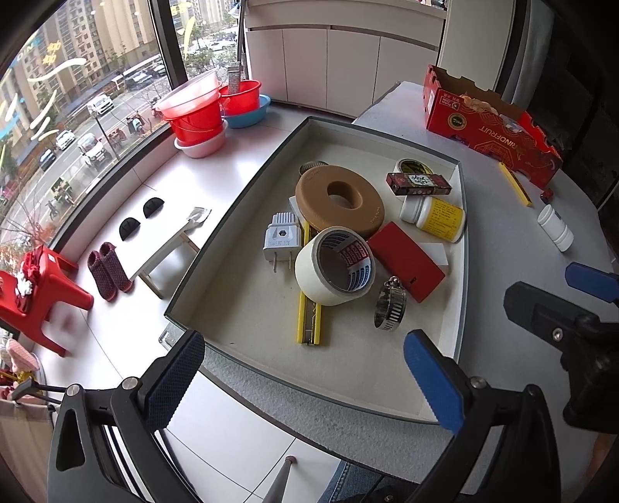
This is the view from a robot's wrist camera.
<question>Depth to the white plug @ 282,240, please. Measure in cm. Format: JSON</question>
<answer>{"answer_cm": 18.8}</answer>
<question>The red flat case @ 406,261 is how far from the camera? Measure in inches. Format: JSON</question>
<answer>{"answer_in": 7.0}</answer>
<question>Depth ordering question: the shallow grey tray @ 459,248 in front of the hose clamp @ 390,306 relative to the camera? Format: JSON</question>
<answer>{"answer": false}</answer>
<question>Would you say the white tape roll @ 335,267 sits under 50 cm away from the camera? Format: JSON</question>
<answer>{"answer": true}</answer>
